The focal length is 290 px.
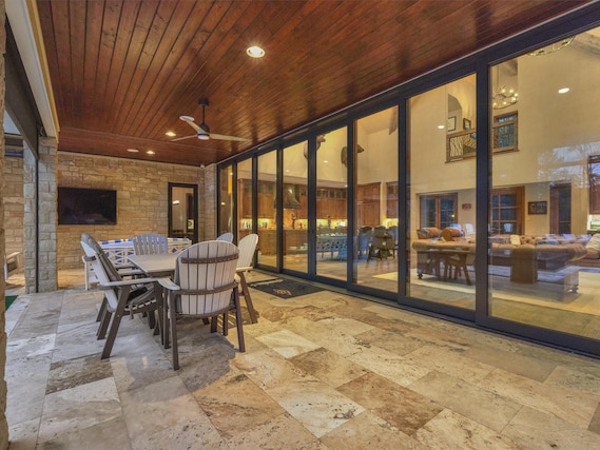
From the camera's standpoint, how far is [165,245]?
4.75 metres

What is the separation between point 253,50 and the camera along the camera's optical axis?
299 centimetres

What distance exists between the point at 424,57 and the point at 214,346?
363cm

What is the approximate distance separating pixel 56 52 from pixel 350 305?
434 cm

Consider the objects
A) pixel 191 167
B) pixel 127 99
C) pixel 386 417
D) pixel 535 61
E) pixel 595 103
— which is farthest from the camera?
pixel 191 167

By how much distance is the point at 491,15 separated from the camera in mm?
2444

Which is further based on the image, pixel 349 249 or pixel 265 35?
pixel 349 249

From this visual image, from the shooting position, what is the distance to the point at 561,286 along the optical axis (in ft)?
10.4

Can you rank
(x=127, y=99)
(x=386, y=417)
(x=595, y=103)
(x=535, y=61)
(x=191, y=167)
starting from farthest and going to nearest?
(x=191, y=167) → (x=127, y=99) → (x=535, y=61) → (x=595, y=103) → (x=386, y=417)

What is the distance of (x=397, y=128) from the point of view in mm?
3926

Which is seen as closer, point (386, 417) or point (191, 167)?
point (386, 417)

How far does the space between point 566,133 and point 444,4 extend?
2035mm

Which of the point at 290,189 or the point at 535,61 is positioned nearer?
the point at 535,61

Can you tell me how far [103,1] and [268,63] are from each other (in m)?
1.48

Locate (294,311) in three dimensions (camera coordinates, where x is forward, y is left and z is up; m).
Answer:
(3.71, 0.06, -1.09)

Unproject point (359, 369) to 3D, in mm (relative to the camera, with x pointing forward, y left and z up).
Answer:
(2242, -458, -1113)

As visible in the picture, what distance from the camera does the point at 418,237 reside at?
13.2ft

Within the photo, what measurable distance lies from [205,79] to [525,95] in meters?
3.99

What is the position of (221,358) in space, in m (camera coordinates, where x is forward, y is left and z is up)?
(2.49, 0.65, -1.12)

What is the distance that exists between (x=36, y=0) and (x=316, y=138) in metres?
3.80

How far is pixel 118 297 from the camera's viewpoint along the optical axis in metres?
2.61

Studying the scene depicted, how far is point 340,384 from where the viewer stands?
2046 mm

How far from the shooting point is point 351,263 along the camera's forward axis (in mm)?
4652
